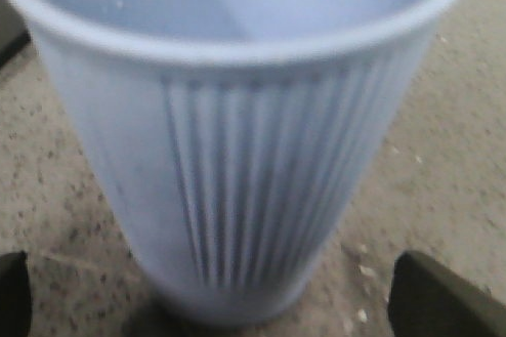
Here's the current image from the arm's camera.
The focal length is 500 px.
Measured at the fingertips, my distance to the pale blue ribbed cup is 6.9 cm.
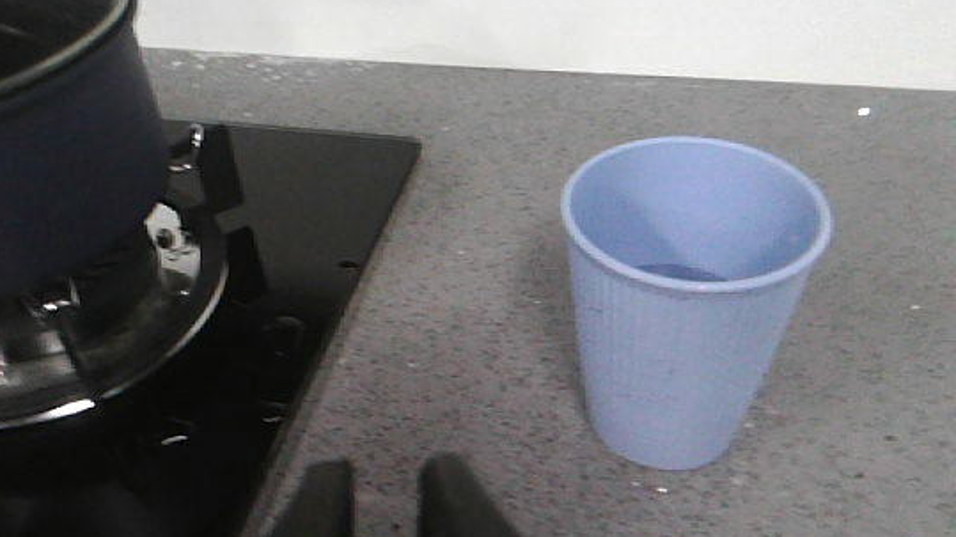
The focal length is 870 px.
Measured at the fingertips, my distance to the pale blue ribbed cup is 24.2 cm.
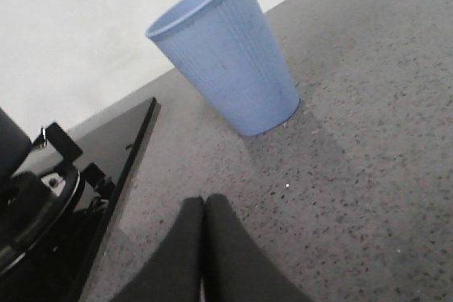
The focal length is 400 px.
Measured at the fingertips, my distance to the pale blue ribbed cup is 15.9 cm.
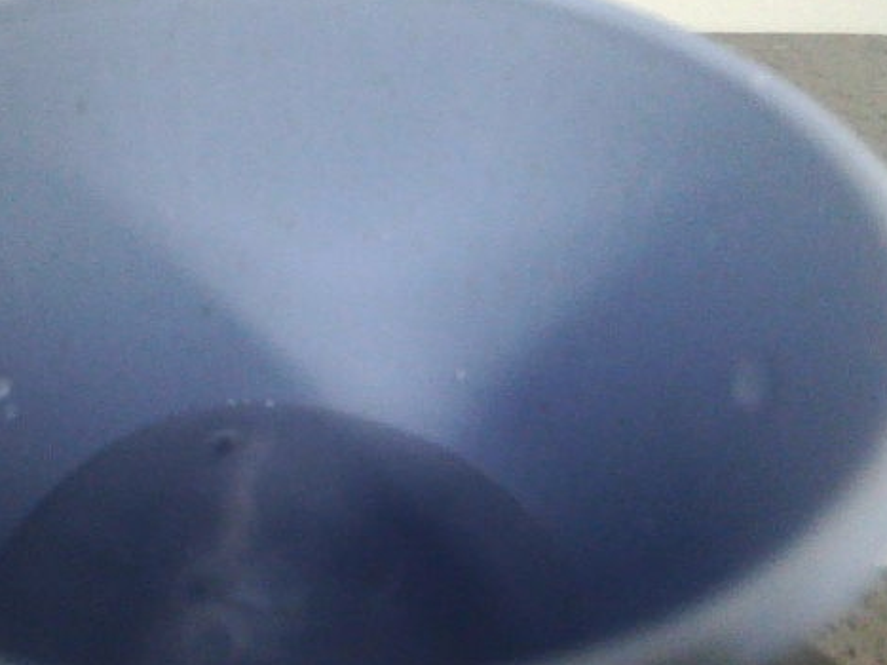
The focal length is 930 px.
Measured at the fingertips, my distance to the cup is 5.4 cm.
